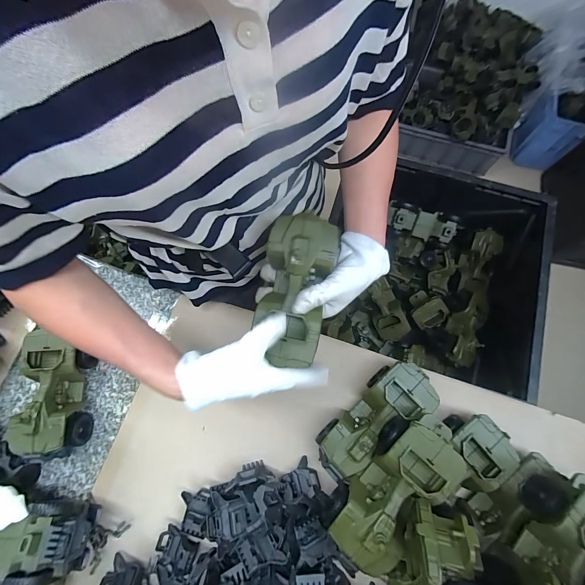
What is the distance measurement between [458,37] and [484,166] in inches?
20.93

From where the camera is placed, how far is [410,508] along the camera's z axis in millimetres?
378

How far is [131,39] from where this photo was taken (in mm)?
148

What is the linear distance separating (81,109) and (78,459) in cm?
51.9

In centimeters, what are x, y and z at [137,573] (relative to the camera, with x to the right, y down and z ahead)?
(-20.9, 37.8, 40.5)

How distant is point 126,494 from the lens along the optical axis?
1.486 feet

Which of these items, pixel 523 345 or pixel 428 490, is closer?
pixel 428 490

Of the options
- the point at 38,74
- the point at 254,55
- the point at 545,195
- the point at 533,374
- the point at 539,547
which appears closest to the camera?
the point at 38,74

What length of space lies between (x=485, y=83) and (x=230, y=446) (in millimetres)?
1521

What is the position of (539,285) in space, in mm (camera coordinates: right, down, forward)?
(468, -13, 570)

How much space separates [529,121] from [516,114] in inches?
5.02

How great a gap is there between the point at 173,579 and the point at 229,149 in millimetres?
550

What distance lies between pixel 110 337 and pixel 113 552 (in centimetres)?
36.4

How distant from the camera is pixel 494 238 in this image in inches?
28.03

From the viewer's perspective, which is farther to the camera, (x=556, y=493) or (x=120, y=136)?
(x=556, y=493)

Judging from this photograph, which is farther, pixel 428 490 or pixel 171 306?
pixel 171 306

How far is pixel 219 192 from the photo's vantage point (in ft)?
0.843

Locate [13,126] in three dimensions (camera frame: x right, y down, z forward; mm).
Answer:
(-148, -88, 160)

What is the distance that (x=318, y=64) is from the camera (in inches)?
8.18

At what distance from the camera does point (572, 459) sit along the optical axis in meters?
0.446

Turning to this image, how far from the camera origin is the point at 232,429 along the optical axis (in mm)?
475

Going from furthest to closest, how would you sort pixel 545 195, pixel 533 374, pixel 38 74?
pixel 545 195, pixel 533 374, pixel 38 74

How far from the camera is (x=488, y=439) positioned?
400 mm
